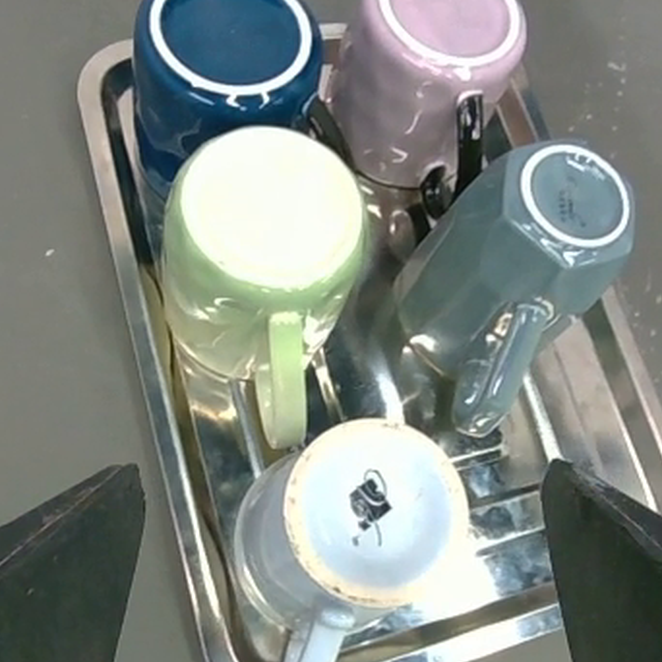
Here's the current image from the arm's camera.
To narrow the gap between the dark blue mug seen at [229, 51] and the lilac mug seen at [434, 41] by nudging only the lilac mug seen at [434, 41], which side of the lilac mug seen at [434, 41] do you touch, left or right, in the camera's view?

Right.

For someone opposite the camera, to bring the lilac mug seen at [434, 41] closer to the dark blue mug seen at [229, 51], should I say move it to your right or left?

Right.

